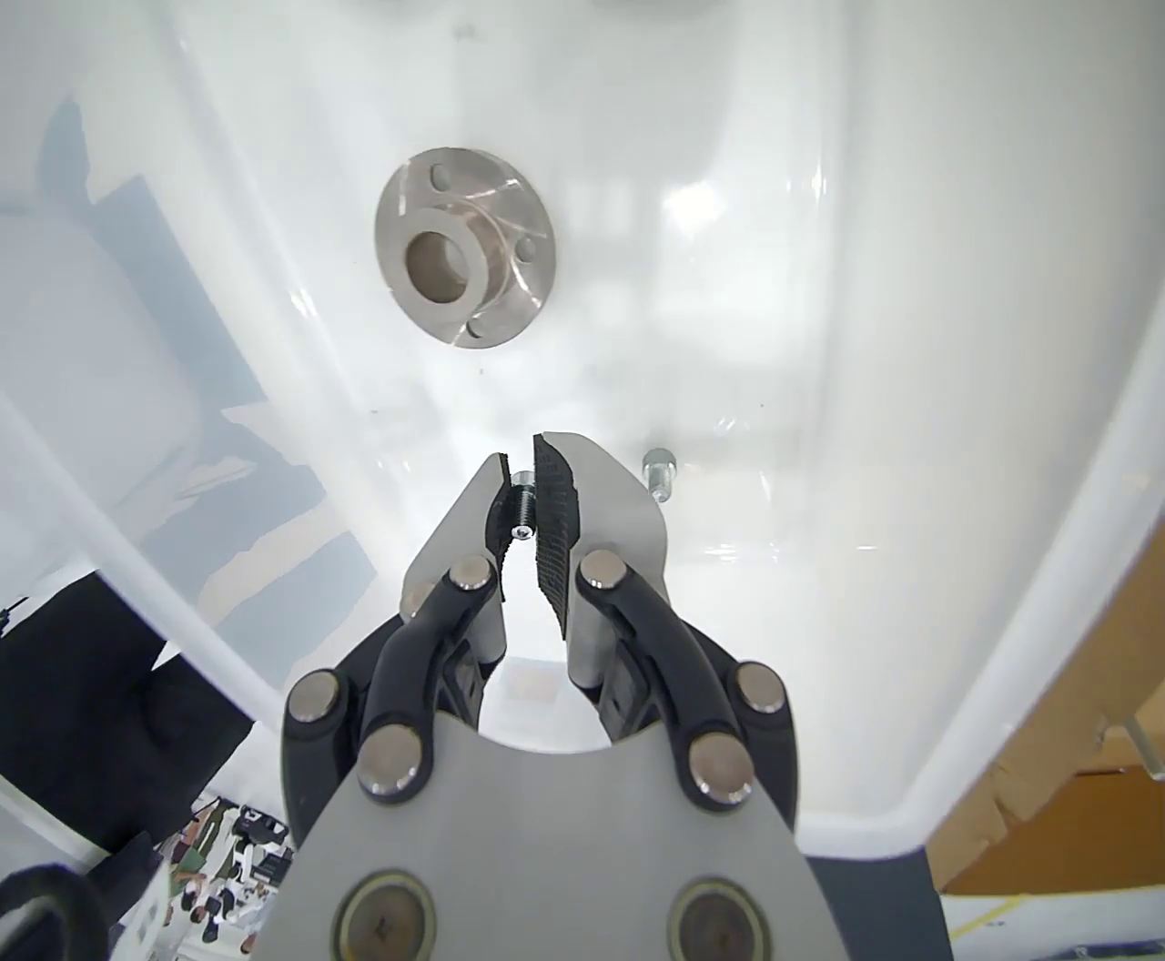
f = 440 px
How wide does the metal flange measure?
4.9cm
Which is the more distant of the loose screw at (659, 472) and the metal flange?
the loose screw
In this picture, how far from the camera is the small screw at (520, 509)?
12.0cm
